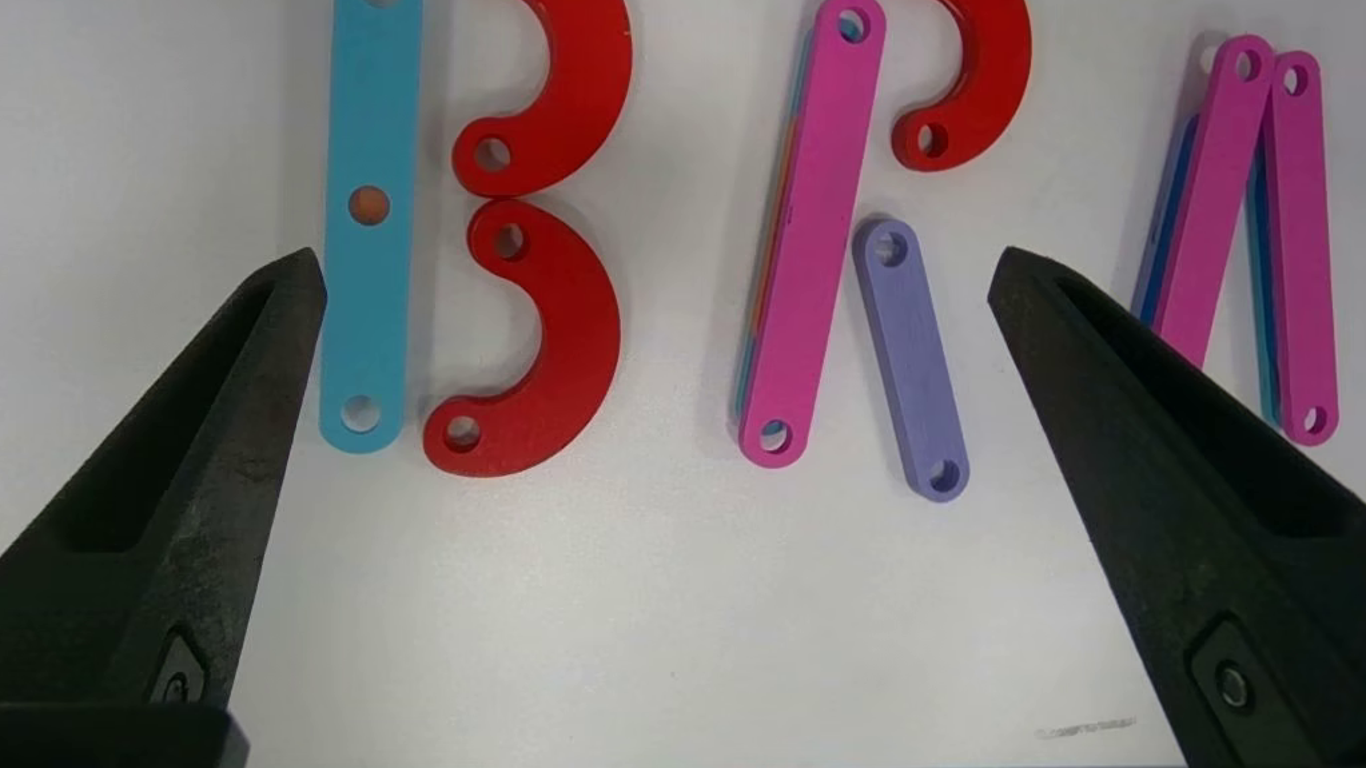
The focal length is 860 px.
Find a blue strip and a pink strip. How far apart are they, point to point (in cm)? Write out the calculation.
Blue strip: at (377, 34), depth ≈ 19.9 cm
Pink strip: at (835, 107), depth ≈ 23.1 cm
Difference across the image ≈ 11.5 cm
Depth difference = 23.1 - 19.9 = 3.2 cm
Distance = sqrt(difference across the image^2 + depth difference^2) = sqrt(11.5^2 + 3.2^2) = 11.9 cm
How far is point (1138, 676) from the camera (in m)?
0.293
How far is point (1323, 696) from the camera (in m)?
0.068
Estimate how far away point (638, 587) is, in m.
0.244
